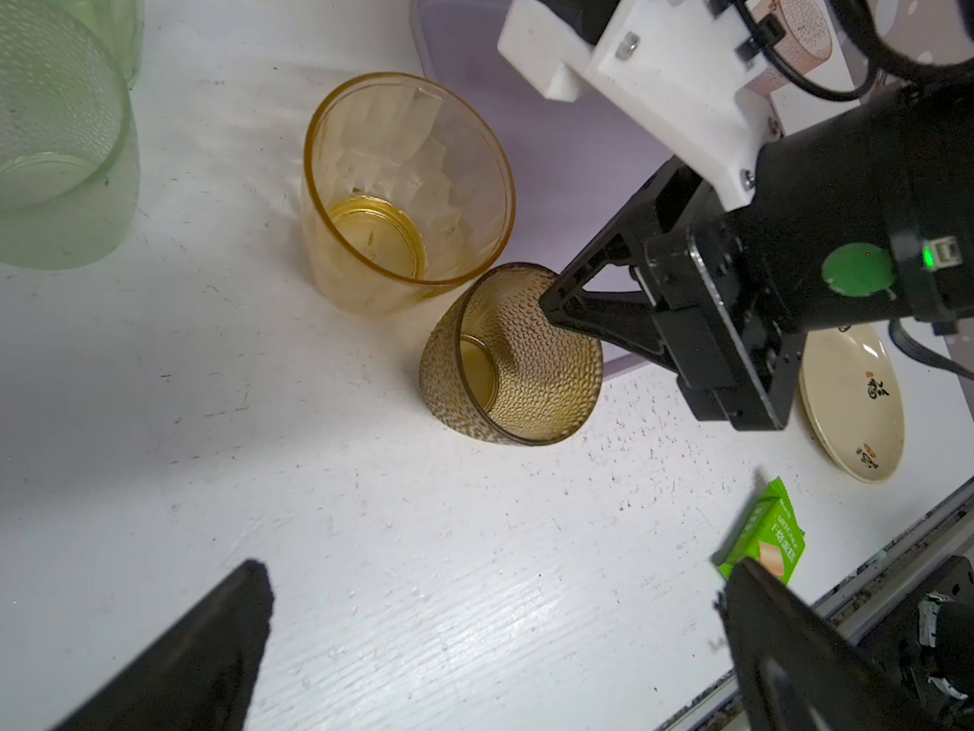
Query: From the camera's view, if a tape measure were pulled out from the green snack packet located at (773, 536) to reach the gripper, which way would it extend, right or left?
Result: left
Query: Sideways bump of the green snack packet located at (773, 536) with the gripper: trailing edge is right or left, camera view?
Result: left
